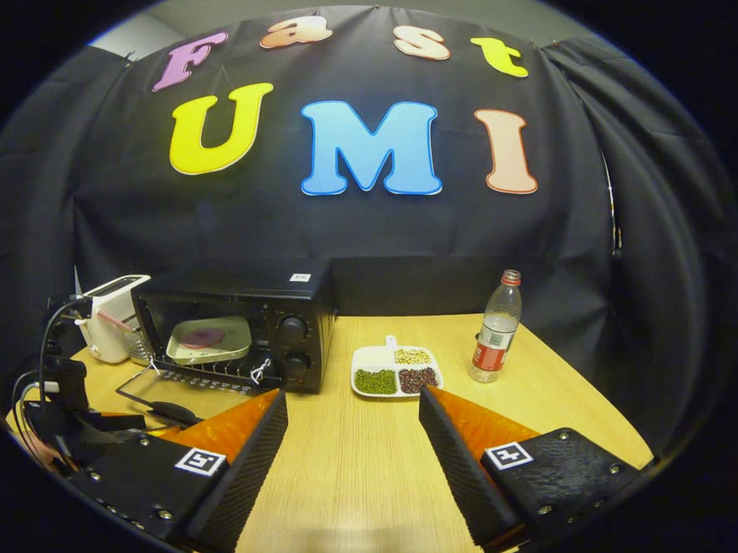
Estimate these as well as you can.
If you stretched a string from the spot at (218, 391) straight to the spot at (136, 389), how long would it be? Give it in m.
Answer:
0.182 m
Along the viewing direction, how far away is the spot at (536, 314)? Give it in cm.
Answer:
69.7 cm
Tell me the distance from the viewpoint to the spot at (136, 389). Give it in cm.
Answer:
29.6 cm
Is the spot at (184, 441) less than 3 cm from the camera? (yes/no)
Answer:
no
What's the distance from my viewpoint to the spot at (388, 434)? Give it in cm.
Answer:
30.0 cm
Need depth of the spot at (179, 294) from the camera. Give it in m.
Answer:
0.334 m
